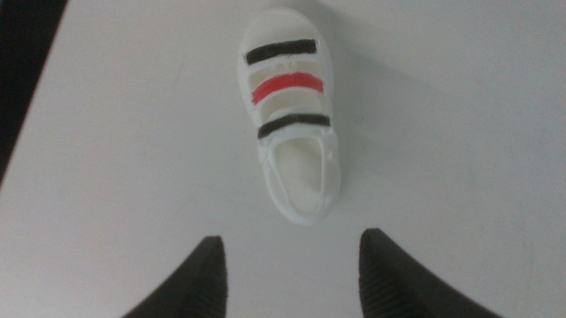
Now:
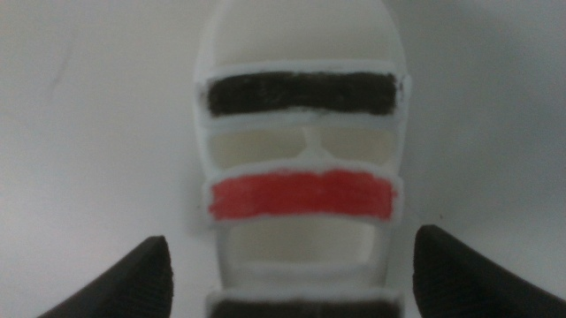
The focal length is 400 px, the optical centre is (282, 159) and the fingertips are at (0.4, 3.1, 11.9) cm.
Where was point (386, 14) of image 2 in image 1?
[307, 19]
